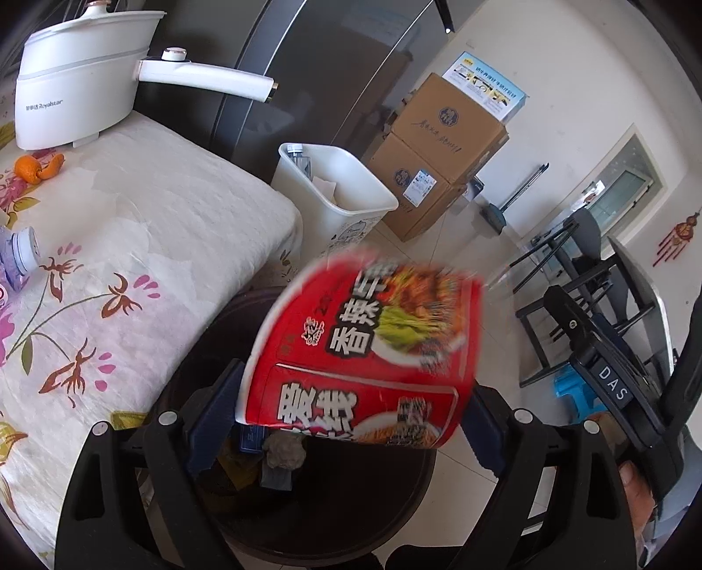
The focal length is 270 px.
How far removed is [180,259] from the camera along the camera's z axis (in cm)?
19.0

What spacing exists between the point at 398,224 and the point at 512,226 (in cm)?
195.4

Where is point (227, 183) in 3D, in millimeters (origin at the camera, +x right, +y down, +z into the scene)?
(-135, -121, 269)

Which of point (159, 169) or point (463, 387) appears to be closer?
point (463, 387)

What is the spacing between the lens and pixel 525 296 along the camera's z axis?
63.80 inches

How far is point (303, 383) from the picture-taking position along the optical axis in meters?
0.089

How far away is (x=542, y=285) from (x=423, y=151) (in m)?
2.127

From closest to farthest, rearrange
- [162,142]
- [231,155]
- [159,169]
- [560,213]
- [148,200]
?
[148,200] → [159,169] → [162,142] → [231,155] → [560,213]

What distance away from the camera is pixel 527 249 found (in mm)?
2295

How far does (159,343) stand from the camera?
0.482 ft

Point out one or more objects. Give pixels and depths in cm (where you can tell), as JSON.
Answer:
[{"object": "crumpled tissue", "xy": [285, 452], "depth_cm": 34.0}, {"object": "floral-cloth table", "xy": [132, 246], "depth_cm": 17.0}, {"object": "plastic bottle", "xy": [20, 259]}, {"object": "white electric pot", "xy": [75, 88]}, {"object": "dark round bin", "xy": [351, 504]}, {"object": "red instant-noodle cup", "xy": [364, 351], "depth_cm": 9.3}]

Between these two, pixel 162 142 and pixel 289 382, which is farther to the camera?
pixel 162 142

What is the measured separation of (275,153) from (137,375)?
546mm

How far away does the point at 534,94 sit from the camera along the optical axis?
1490 millimetres

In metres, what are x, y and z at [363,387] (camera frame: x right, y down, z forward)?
(0.006, 0.033, 0.088)

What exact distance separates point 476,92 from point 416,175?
0.400 metres

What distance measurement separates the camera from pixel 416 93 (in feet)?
2.560

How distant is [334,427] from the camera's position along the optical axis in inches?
3.41
